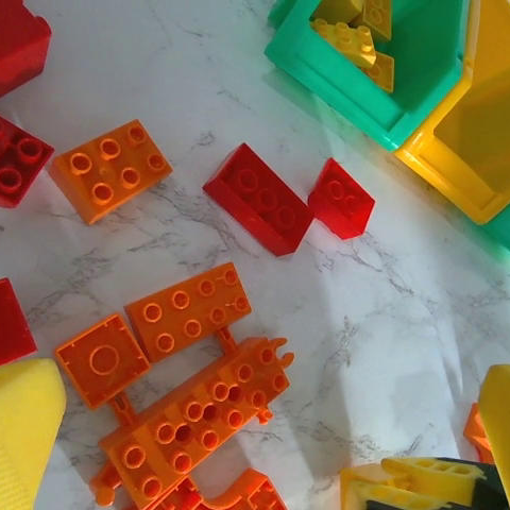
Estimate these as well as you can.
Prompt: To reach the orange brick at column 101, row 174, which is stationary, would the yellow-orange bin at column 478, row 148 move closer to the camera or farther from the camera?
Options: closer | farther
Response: closer

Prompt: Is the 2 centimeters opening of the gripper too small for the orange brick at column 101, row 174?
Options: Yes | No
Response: Yes

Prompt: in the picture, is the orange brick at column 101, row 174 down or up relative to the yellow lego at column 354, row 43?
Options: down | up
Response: down

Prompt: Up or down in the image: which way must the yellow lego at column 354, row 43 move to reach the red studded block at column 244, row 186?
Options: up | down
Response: down

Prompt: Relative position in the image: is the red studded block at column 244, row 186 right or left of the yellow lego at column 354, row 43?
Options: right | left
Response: left

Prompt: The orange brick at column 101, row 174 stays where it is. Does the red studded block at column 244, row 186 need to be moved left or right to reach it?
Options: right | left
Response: left

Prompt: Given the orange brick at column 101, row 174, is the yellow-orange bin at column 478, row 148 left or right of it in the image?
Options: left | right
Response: right

